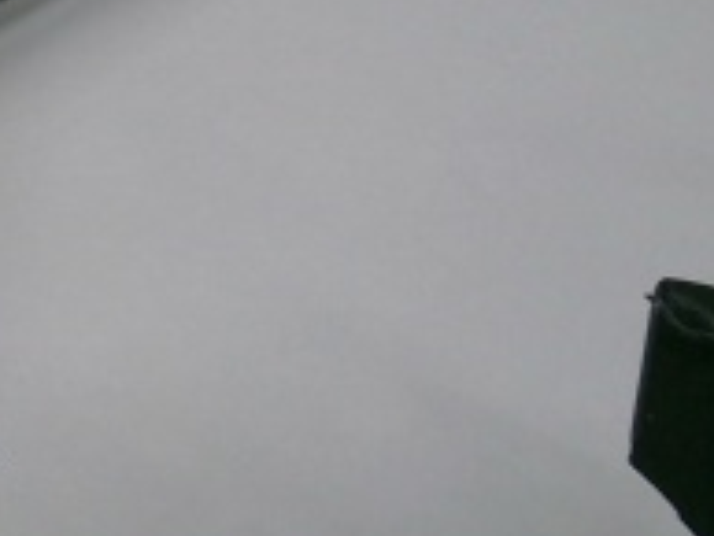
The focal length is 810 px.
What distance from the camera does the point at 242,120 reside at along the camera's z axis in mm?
247

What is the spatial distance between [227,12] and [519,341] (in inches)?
6.78

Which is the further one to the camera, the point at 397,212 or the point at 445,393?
the point at 397,212

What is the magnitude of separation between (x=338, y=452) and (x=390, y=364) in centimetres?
2.6

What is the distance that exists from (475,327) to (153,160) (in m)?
0.10

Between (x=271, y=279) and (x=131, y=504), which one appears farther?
(x=271, y=279)

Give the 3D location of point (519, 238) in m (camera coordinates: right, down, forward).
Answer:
(0.041, -0.008, 0.219)

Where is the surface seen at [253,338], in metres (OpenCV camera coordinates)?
(-0.025, 0.016, 0.188)

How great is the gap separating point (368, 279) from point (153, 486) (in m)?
0.07

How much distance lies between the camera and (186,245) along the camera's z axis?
20.7cm

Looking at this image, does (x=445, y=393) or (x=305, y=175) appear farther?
(x=305, y=175)

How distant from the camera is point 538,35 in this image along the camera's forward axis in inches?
11.58

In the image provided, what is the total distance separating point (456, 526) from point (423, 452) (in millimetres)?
17

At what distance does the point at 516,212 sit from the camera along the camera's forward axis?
226 mm

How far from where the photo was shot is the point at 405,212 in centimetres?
22.2

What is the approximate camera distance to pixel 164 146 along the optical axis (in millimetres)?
236

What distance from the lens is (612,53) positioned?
0.29 metres

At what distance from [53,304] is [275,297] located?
0.179 ft

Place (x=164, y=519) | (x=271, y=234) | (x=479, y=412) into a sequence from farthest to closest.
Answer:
(x=271, y=234) > (x=479, y=412) > (x=164, y=519)

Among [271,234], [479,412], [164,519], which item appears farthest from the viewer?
[271,234]

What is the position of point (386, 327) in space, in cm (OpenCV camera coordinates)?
(0.6, 1.4, 19.4)

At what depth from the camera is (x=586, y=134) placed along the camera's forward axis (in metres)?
0.25

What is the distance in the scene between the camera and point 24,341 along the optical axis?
181 millimetres
